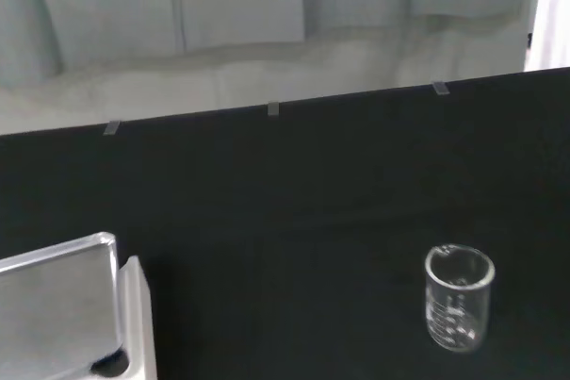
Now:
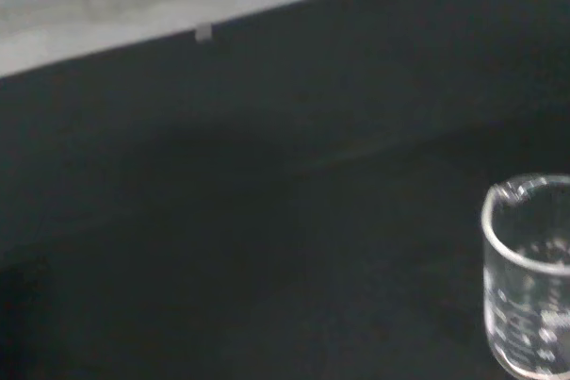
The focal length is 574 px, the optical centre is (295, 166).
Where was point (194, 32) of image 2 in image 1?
[267, 109]
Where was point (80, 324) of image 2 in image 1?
[207, 290]
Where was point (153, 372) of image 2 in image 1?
[250, 318]
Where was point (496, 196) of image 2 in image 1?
[435, 252]
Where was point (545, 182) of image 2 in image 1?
[457, 248]
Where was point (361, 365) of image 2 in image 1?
[360, 326]
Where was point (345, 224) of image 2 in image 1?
[359, 254]
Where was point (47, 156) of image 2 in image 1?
[172, 186]
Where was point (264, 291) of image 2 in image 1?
[311, 285]
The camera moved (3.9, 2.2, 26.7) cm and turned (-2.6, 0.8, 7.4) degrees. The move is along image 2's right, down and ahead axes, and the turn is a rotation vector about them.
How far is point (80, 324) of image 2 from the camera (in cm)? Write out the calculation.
In image 1: (207, 290)
Lens distortion: small
Without the rotation = (207, 290) rotated by (2.6, -0.8, -7.4) degrees = (215, 274)
Disparity in x = 215 - 80 = 135 px
Pixels from centre = 215 - 295 = -80 px
Depth = (focal length * move right - pixels from centre * move ahead) / disparity = (574 * 3.9 - (-80) * 26.7) / 135 = (2238.6 - (-2136)) / 135 = 4374.6 / 135 = 32.4 cm
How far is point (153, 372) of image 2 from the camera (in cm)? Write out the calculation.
In image 1: (250, 318)
Lens distortion: small
Without the rotation = (250, 318) rotated by (2.6, -0.8, -7.4) degrees = (261, 296)
Disparity in x = 261 - 153 = 108 px
Pixels from centre = 261 - 295 = -34 px
Depth = (focal length * move right - pixels from centre * move ahead) / disparity = (574 * 3.9 - (-34) * 26.7) / 108 = (2238.6 - (-907.8)) / 108 = 3146.4 / 108 = 29.1 cm
